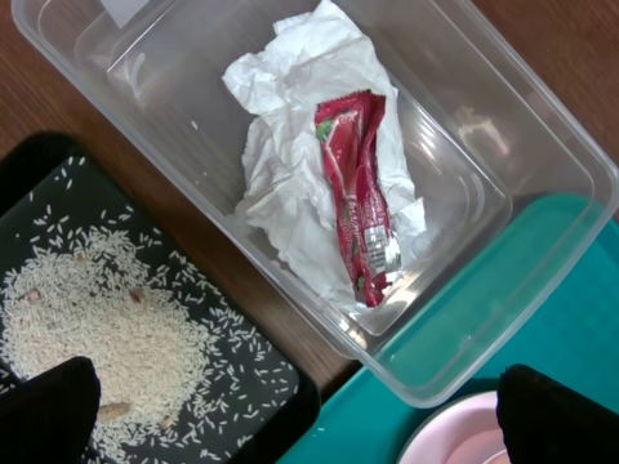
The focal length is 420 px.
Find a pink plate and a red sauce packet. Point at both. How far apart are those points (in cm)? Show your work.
Pink plate: at (458, 438), depth ≈ 33.3 cm
Red sauce packet: at (348, 116), depth ≈ 27.3 cm
Difference in the image plane ≈ 25.9 cm
Depth difference = 33.3 - 27.3 = 6.0 cm
Distance = √(difference in the image plane² + depth difference²) = √(25.9² + 6.0²) = 26.6 cm
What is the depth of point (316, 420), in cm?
32.6
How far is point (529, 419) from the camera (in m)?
0.08
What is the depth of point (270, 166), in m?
0.28
